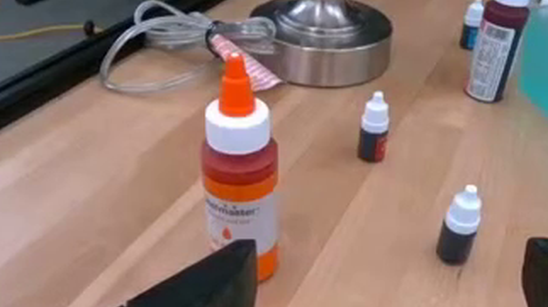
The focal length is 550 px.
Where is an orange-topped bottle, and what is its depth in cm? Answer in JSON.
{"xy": [241, 146], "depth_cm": 23.3}
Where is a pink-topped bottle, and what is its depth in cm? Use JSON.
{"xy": [504, 19], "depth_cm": 41.2}
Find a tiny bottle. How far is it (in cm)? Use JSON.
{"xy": [464, 214], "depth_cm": 28.8}
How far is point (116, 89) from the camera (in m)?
0.423
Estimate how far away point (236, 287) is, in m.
0.087
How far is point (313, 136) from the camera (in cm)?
39.8
